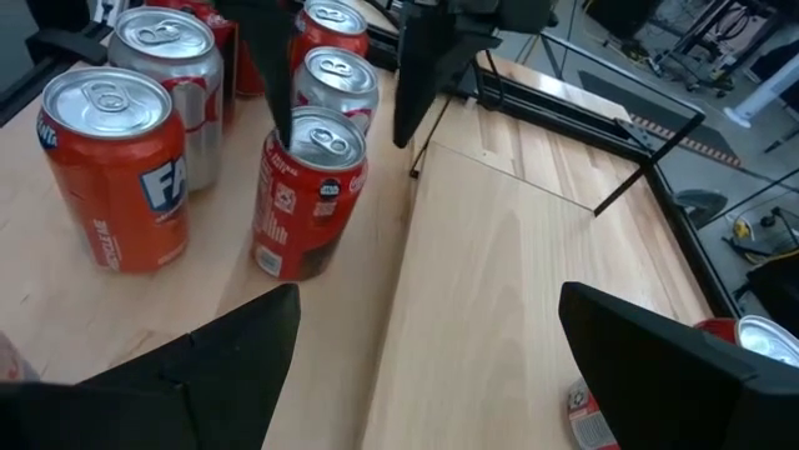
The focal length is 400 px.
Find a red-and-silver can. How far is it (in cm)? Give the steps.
Pixel: (315, 170)
Edge pixels: (258, 186), (354, 201)
Apparent span = sqrt((354 - 258)^2 + (201 - 186)^2) = 97 px
True span: about 5.9 cm
Distance = focal length * true span / apparent span = 400 * 5.9 / 97 = 24.3 cm
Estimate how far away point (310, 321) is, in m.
0.30
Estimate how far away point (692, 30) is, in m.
3.92
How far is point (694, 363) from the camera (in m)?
0.06
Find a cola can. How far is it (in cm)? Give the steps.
Pixel: (333, 76)
Edge pixels: (299, 68), (378, 100)
Apparent span = sqrt((378 - 299)^2 + (100 - 68)^2) = 85 px
True span: about 6.0 cm
Distance = focal length * true span / apparent span = 400 * 6.0 / 85 = 28.2 cm
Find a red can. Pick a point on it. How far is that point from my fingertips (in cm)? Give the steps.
Where the fingertips would meet: at (435, 296), depth: about 10.9 cm
Red can: at (109, 126), depth: about 19.4 cm
Ahead = object depth - fingertip depth = 19.4 - 10.9 = 8.5 cm
Right of the fingertips: about -15.0 cm
Down from the fingertips: about -6.7 cm
Total distance = sqrt(ahead^2 + right^2 + down^2) = sqrt(8.5^2 + (-15.0)^2 + (-6.7)^2) = 18.5 cm
